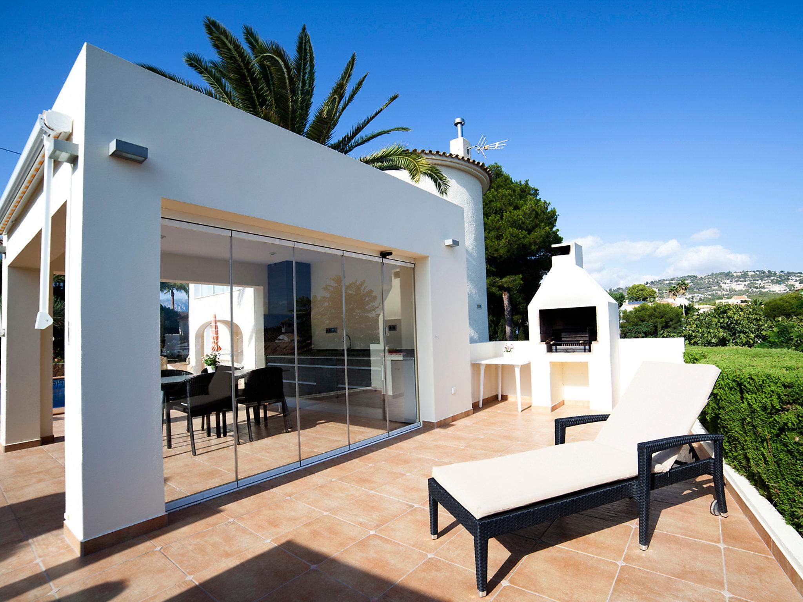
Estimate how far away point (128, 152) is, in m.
3.49
